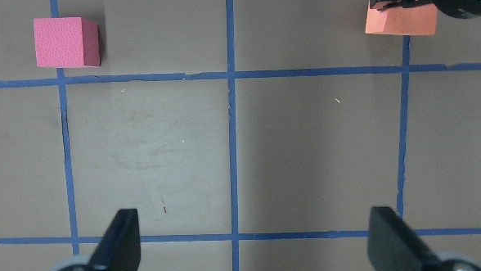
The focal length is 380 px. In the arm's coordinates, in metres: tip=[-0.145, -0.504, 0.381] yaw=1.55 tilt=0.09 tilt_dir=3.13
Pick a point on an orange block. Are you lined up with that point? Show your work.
Orange block: at (418, 20)
Where the gripper would land: (240, 116)
Offset right in the picture ≈ 0.208 m
Offset up in the picture ≈ 0.118 m
Picture right, in the arm's axes = (cos(yaw), sin(yaw)) = (cos(1.55), sin(1.55)) = (0.021, 1.000)
Picture up, in the arm's axes = (-sin(yaw), cos(yaw)) = (-1.000, 0.021)
Move = offset right · picture right + offset up · picture up = 0.208 · (0.021, 1.000) + 0.118 · (-1.000, 0.021) = (-0.114, 0.210) m
New position = tip + move = (-0.145, -0.504) + (-0.114, 0.210) = (-0.259, -0.294) m
Distance to move = √((-0.114)² + 0.210²) = 0.239 m
Lined up (within 0.02 m)? 0.239 ≥ 0.02, so no
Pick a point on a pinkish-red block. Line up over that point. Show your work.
Pinkish-red block: at (67, 41)
Where the gripper would land: (240, 116)
Offset right in the picture ≈ -0.213 m
Offset up in the picture ≈ 0.101 m
Picture right, in the arm's axes = (cos(yaw), sin(yaw)) = (cos(1.55), sin(1.55)) = (0.021, 1.000)
Picture up, in the arm's axes = (-sin(yaw), cos(yaw)) = (-1.000, 0.021)
Move = offset right · picture right + offset up · picture up = -0.213 · (0.021, 1.000) + 0.101 · (-1.000, 0.021) = (-0.105, -0.211) m
New position = tip + move = (-0.145, -0.504) + (-0.105, -0.211) = (-0.250, -0.715) m
Distance to move = √((-0.105)² + (-0.211)²) = 0.236 m
Already lined up (within 0.02 m)? 0.236 ≥ 0.02, so no
